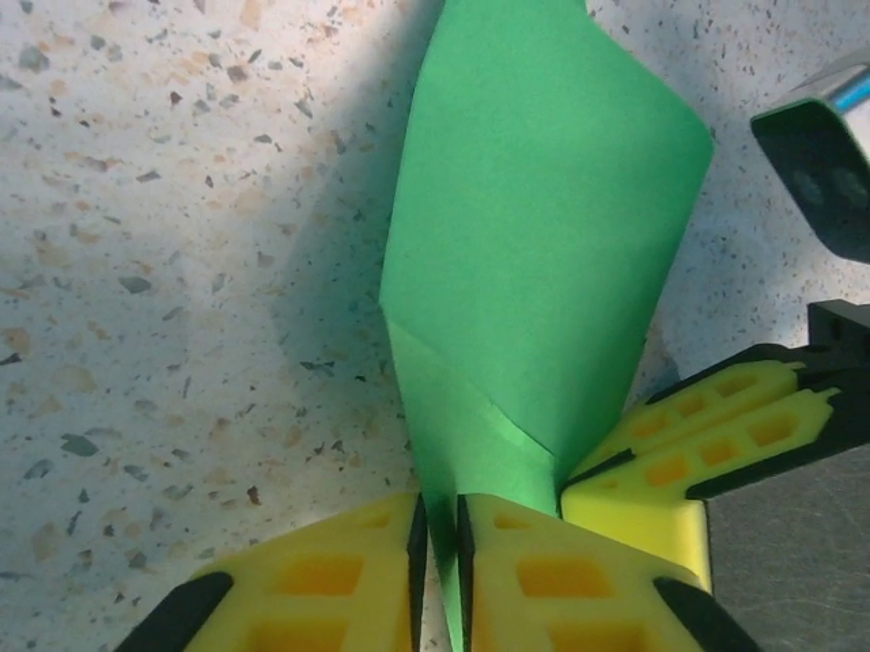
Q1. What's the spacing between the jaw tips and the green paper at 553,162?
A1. ~8.5 centimetres

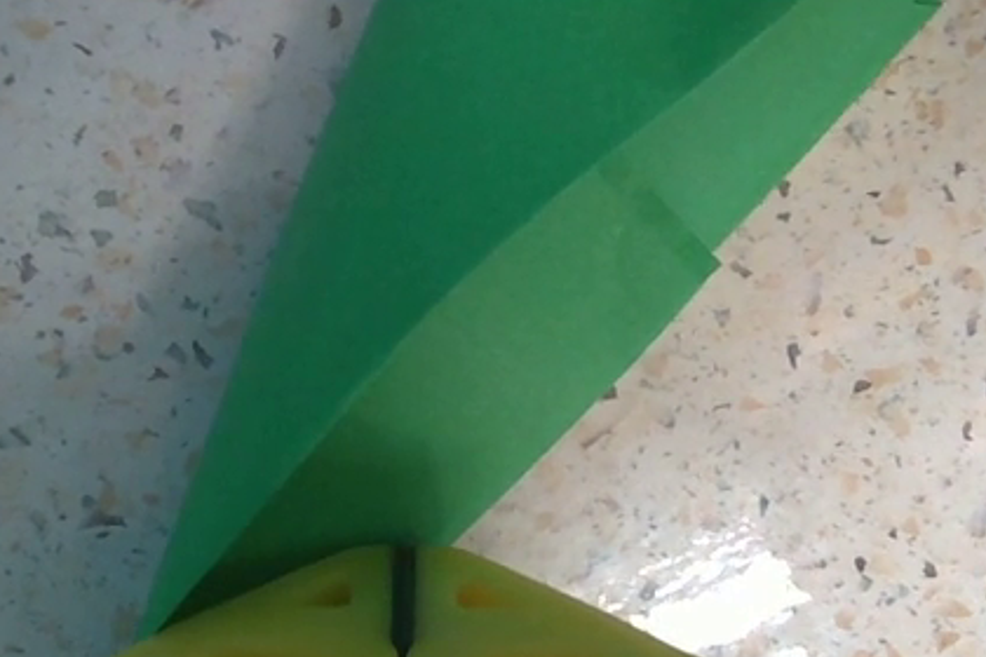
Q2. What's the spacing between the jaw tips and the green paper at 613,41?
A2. ~6.0 centimetres

